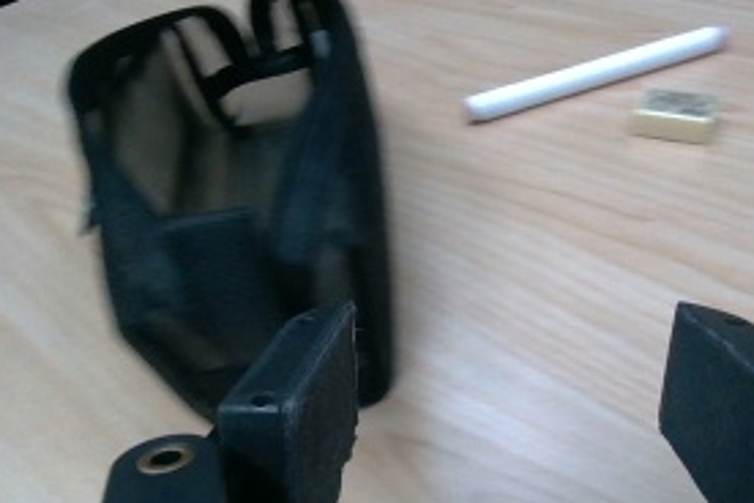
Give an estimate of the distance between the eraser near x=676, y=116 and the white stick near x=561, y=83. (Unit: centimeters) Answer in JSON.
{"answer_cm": 6.2}

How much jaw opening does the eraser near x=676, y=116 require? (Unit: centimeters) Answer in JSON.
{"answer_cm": 2.1}

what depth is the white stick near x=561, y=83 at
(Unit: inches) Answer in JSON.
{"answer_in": 11.4}

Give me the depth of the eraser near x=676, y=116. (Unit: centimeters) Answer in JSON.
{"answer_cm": 25.3}

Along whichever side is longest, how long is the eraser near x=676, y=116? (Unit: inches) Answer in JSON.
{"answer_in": 1.3}

